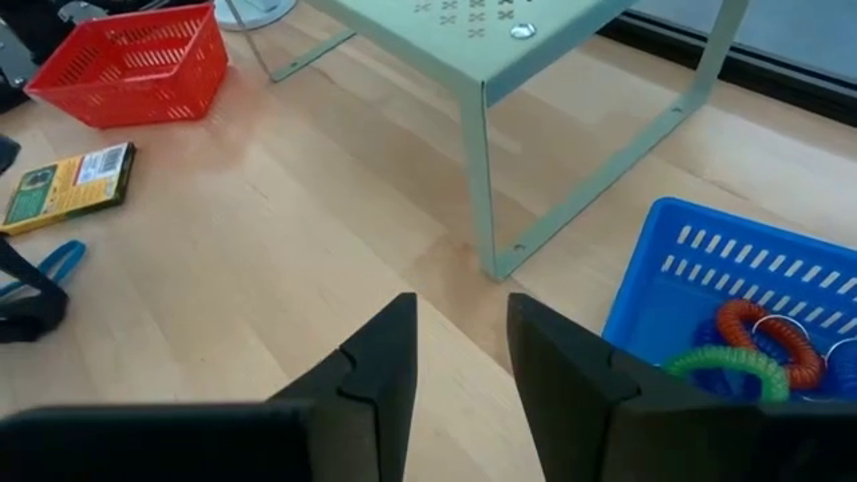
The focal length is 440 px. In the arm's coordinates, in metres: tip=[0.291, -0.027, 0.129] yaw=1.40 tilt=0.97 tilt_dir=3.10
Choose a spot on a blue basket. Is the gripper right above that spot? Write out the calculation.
Blue basket: pixel (713, 259)
Spot straight below the gripper: (497, 427)
Error right in the picture: about 0.121 m
Error up in the picture: about 0.074 m
Picture right, in the arm's axes = (cos(yaw), sin(yaw)) = (cos(1.40), sin(1.40)) = (0.170, 0.985)
Picture up, in the arm's axes = (-sin(yaw), cos(yaw)) = (-0.985, 0.170)
Move = error right * picture right + error up * picture up = 0.121 * (0.170, 0.985) + 0.074 * (-0.985, 0.170) = (-0.052, 0.132) m
New position = tip + move = (0.291, -0.027) + (-0.052, 0.132) = (0.239, 0.105) m
Distance to move = sqrt((-0.052)^2 + 0.132^2) = 0.142 m
Lined up (within 0.02 m)? 0.142 >= 0.02, so no
